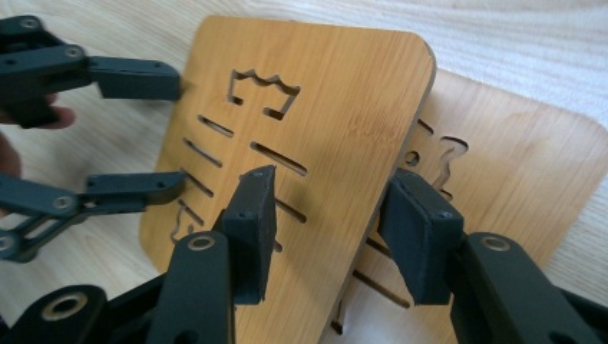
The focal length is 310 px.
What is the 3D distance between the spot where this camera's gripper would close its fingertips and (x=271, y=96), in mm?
47

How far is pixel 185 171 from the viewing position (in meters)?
0.166

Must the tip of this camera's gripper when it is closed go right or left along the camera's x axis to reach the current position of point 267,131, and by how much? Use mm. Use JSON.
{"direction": "left", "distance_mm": 23}

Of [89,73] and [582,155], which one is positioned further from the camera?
[89,73]

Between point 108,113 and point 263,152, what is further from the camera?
point 108,113

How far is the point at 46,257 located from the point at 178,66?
0.194 meters

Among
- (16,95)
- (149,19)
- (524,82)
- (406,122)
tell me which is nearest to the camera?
(406,122)

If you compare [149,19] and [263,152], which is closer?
[263,152]

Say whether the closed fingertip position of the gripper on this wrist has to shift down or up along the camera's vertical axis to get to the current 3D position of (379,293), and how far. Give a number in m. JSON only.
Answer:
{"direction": "down", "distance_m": 0.041}

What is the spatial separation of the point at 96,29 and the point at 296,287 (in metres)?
0.230

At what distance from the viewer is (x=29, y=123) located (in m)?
0.168

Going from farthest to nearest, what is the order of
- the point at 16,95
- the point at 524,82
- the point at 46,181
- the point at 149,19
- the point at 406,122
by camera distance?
1. the point at 46,181
2. the point at 149,19
3. the point at 16,95
4. the point at 524,82
5. the point at 406,122

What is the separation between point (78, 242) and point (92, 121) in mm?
90

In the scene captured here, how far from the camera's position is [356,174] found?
95 millimetres

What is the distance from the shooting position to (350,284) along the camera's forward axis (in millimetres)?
130

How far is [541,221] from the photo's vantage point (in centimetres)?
10.3

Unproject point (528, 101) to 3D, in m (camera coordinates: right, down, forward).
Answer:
(0.077, -0.024, 0.106)

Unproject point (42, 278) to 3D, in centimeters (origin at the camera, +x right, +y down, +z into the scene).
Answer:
(-21.0, 8.6, 24.8)

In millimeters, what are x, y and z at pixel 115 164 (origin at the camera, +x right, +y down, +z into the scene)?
(-127, -5, 209)

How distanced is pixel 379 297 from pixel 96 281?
202 millimetres

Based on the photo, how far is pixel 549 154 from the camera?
10.2 cm

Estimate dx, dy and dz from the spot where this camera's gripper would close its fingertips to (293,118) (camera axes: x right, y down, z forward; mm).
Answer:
(-12, -26, 1)

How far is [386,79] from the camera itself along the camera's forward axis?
0.090 meters

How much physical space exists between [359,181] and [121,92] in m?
0.141

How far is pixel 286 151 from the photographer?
4.51 inches

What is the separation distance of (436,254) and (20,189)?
0.149 meters

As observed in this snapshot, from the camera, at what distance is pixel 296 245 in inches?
4.25
